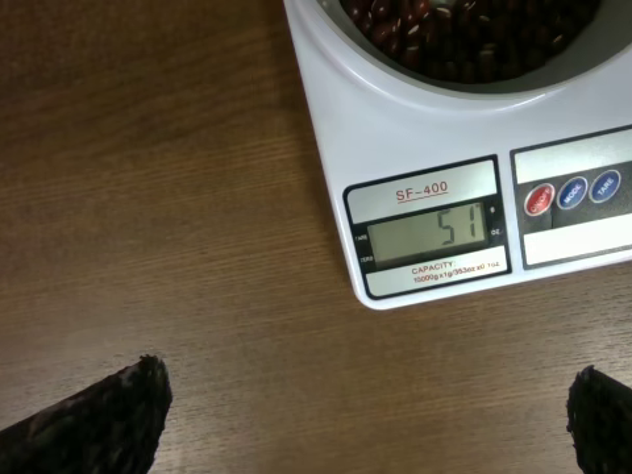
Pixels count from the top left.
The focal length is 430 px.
How far do I need to slide sideways to line up with the white scale at (512, 191), in mm? Roughly is fine.
60 to the right

What's the hand-relative offset to the red button at (541, 196), in mm? Roughly is fine.
73 to the right, then 6 up, then 107 forward

How far away along the pointing direction is the white scale at (512, 191) from the gripper fingertips, in mm? Roughly is fine.
107

